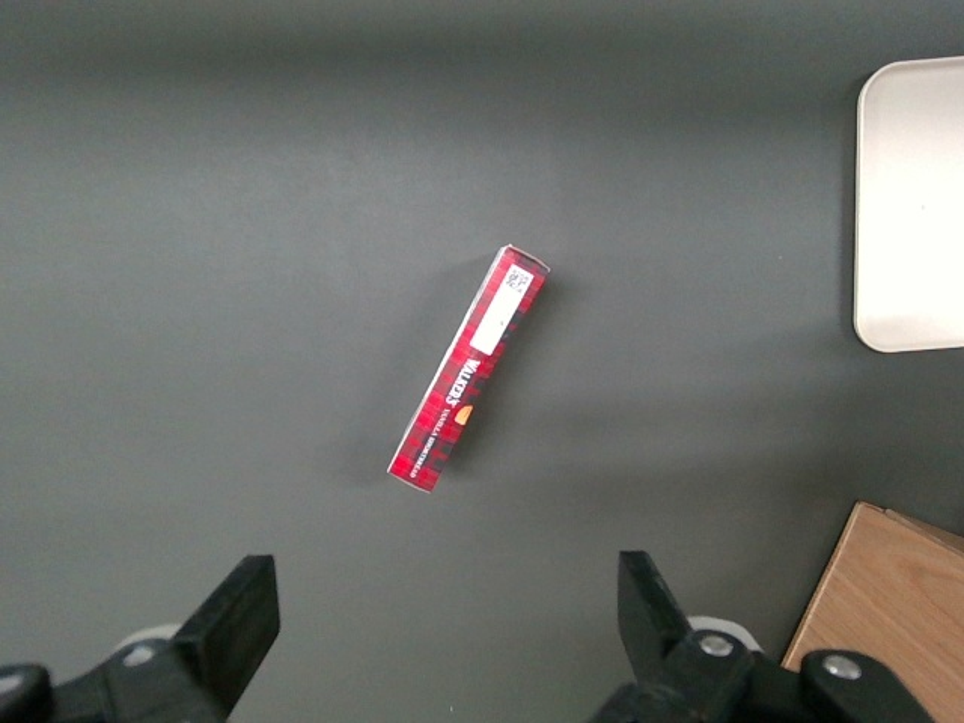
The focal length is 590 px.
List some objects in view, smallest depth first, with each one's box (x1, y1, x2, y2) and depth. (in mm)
red plaid box: [387, 246, 550, 493], 467 mm
wooden box: [783, 503, 964, 723], 516 mm
white tray: [854, 57, 964, 352], 553 mm

